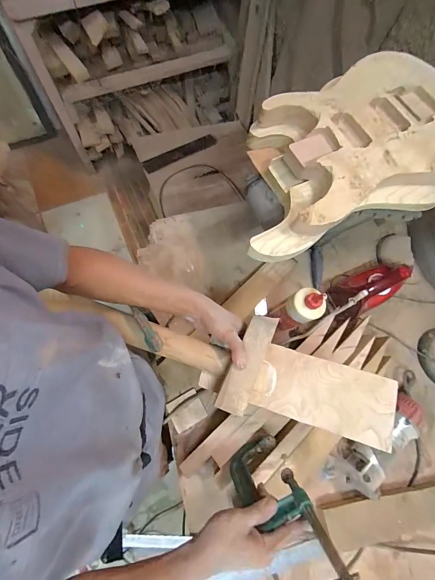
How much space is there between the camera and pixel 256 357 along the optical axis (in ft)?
1.584

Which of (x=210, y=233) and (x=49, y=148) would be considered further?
(x=49, y=148)

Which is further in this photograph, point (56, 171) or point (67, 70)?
point (56, 171)

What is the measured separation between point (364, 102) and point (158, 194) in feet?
3.255

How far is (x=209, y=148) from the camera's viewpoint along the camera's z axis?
1.316 m

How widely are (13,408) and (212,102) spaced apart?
6.065 ft

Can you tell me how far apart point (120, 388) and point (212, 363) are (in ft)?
0.535

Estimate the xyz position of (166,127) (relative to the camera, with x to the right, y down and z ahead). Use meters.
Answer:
(-0.268, -0.851, 1.342)

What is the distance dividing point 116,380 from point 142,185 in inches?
55.17

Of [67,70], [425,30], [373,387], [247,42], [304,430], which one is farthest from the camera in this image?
[247,42]

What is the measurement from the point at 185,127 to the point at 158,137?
0.151m

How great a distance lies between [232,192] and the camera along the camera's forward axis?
1301 mm

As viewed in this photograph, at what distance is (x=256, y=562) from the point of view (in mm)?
414

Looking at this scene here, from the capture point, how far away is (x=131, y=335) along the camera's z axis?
499mm

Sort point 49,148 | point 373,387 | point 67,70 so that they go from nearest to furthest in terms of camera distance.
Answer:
1. point 373,387
2. point 67,70
3. point 49,148

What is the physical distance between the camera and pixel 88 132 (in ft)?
4.059

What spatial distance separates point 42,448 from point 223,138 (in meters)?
1.528

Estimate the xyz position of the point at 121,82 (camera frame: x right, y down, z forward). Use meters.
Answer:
(-0.442, -0.953, 1.148)

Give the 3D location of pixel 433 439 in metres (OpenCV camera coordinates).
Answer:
(0.486, 0.329, 0.722)

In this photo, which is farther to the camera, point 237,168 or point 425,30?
point 237,168

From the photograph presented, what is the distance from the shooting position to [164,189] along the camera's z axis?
1281 mm

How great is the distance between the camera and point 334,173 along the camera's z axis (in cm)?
45.9

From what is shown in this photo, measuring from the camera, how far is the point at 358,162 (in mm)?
470
